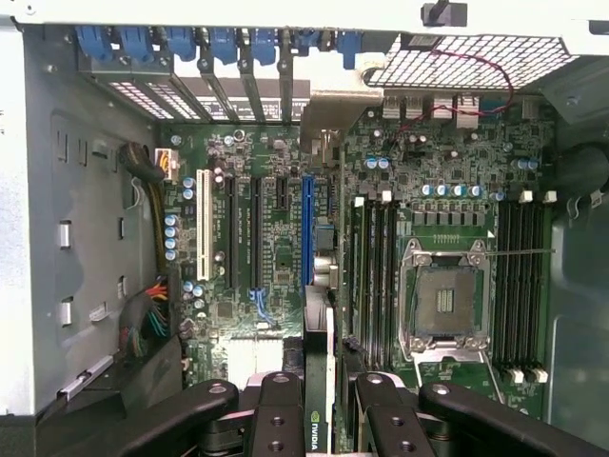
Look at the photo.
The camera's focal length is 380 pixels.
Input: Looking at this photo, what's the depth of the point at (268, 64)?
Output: 18.9 centimetres
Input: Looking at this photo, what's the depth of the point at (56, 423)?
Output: 16.6 centimetres
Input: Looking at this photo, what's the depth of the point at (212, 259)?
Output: 29.9 centimetres
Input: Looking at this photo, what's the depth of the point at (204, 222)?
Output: 29.2 centimetres
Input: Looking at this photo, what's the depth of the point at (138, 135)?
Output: 26.7 centimetres
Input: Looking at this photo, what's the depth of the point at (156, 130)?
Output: 29.5 centimetres
